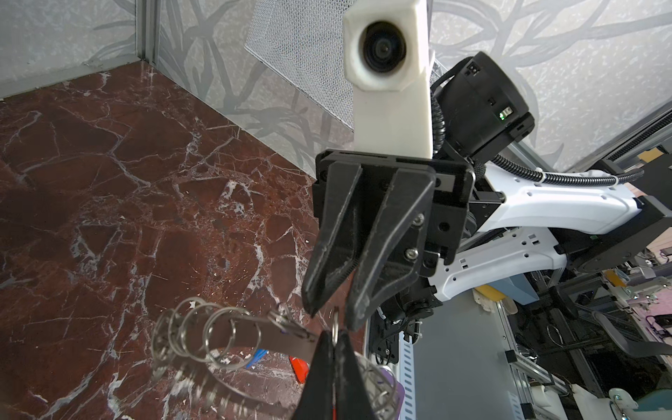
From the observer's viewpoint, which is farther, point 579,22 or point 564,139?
point 564,139

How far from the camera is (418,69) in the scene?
0.110 meters

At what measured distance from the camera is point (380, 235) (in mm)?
106

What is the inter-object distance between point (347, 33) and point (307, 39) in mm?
488

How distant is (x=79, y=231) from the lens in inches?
12.79

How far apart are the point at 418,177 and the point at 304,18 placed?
20.49 inches

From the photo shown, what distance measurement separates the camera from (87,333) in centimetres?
27.8

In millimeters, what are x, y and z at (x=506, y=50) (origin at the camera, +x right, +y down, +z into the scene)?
(346, -298, 473)

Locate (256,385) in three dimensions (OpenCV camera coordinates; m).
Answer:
(-0.113, 0.237, 0.338)

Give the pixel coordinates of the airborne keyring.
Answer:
(254,333)

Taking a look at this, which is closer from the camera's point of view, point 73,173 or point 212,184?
point 73,173

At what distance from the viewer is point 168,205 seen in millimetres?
408

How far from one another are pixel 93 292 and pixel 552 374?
1.157 meters

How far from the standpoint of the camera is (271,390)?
1.136 feet

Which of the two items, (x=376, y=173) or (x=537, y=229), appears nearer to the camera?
(x=376, y=173)

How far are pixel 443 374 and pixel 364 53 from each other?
637mm

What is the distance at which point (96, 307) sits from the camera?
0.294 m

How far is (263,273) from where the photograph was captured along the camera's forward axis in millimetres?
435
